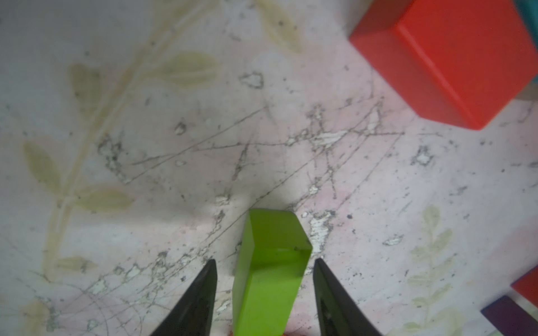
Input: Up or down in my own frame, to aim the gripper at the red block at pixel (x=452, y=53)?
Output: Go up.
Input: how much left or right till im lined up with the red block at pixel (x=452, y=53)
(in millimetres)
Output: Something like 63 millimetres right.
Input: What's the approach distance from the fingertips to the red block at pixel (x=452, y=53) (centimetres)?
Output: Something like 1.0 centimetres.
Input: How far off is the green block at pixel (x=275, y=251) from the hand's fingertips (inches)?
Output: 0.6 inches in a straight line.
